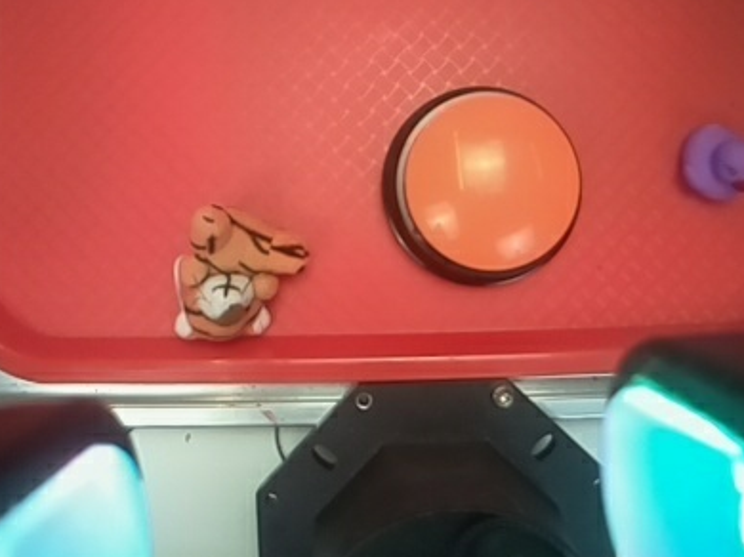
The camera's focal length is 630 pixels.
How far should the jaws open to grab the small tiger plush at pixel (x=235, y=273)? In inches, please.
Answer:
around 1.8 inches
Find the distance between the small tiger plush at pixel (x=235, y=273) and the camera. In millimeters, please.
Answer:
around 266 millimeters
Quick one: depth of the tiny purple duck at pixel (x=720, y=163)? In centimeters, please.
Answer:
around 27.7 centimeters
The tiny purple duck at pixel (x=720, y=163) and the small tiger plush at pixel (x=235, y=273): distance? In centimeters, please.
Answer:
around 21.9 centimeters
